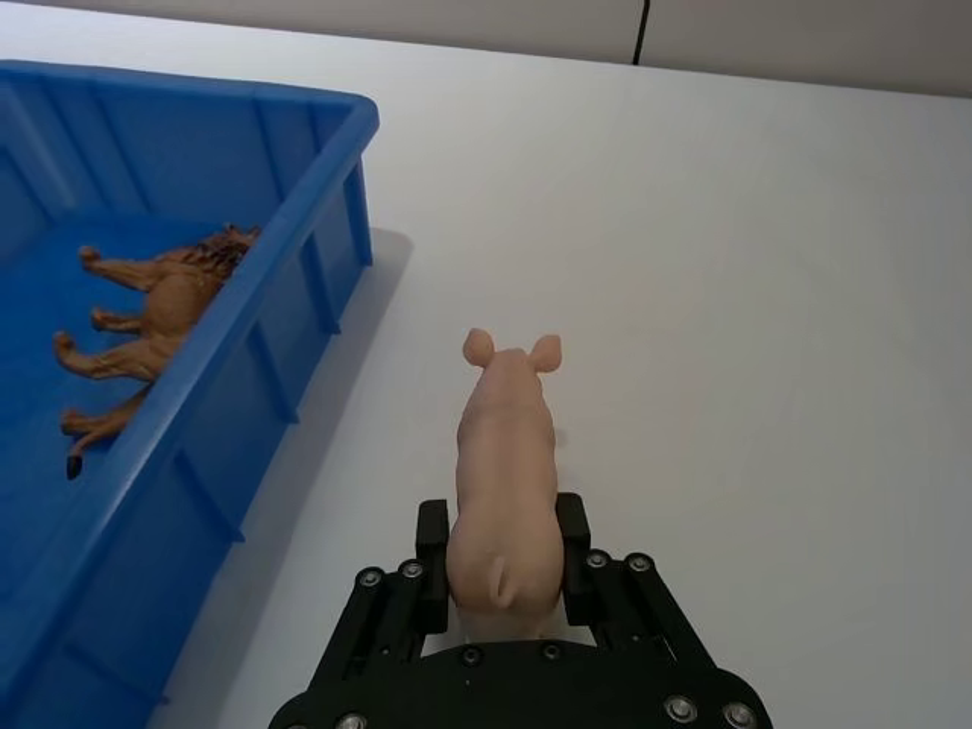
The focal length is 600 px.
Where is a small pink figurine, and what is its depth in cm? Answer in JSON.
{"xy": [504, 558], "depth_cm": 14.6}
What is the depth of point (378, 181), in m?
0.333
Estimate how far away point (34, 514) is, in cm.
19.9
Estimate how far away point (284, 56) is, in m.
0.430
